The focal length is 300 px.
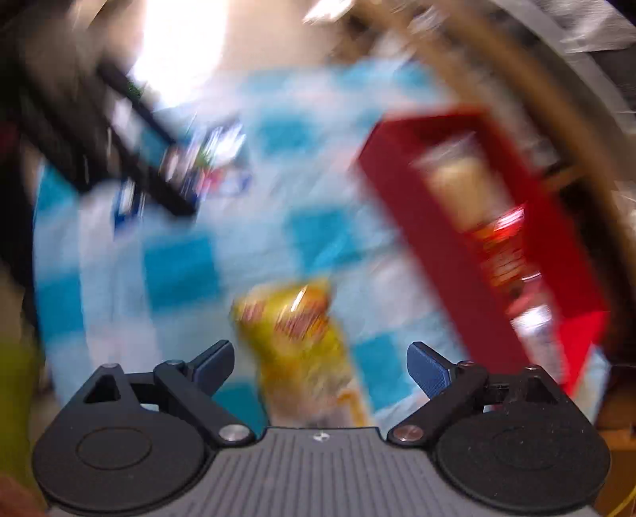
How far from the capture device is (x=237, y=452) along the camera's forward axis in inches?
1.92

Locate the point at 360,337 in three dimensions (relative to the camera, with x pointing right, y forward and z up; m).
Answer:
(0.029, 0.215, -0.045)

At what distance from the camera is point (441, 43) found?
1.229ft

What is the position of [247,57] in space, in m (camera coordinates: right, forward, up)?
(-0.226, 0.705, 0.669)

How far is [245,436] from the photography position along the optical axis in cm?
5.5

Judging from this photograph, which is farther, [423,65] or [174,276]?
[423,65]

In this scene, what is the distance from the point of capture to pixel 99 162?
3.26 inches

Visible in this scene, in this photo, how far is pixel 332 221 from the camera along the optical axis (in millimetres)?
240

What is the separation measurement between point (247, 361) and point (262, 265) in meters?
0.070

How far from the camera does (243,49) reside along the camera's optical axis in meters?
0.721

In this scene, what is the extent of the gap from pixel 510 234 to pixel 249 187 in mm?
237

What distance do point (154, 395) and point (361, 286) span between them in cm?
17.7

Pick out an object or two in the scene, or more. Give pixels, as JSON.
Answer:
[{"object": "yellow packet", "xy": [302, 338]}]

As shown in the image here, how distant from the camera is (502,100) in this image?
0.325 meters

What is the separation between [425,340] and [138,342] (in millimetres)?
218

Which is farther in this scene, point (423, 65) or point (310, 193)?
point (423, 65)

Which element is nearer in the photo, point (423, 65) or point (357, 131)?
point (357, 131)

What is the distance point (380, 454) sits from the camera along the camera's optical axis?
0.162 ft
